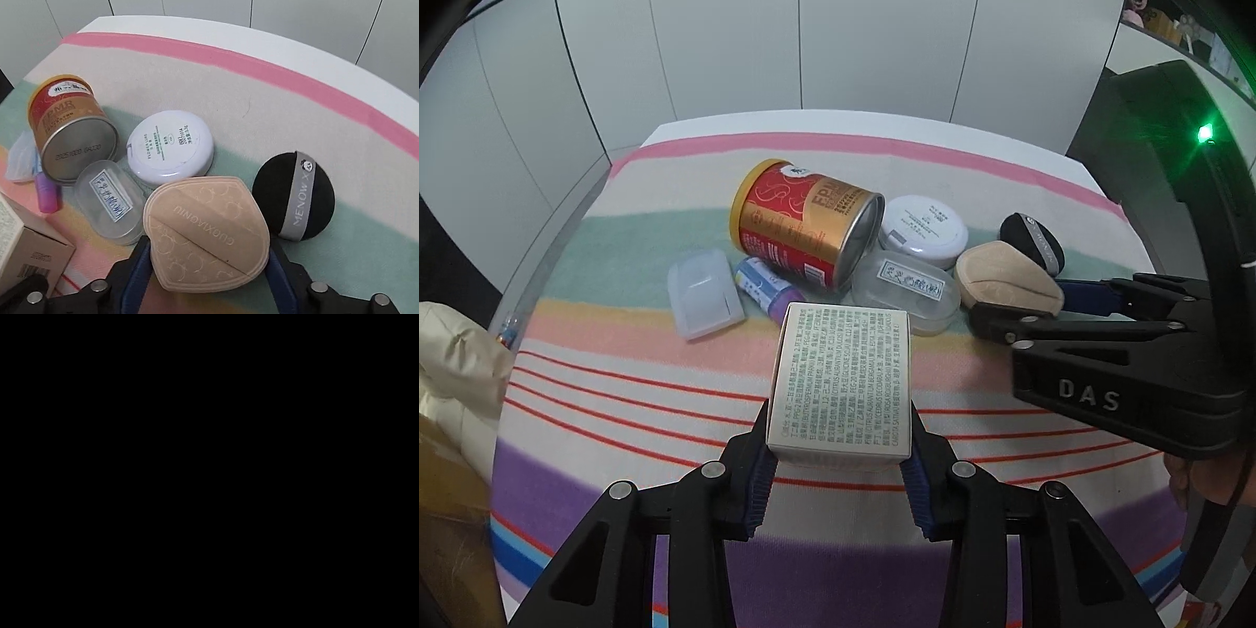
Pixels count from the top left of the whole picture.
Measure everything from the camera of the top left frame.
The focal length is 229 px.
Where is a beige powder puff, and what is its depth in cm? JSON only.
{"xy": [207, 233], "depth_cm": 11.1}
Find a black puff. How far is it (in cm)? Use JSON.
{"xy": [294, 198], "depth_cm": 12.1}
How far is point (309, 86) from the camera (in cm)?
17.9
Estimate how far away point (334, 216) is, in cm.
13.0
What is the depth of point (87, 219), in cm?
12.5
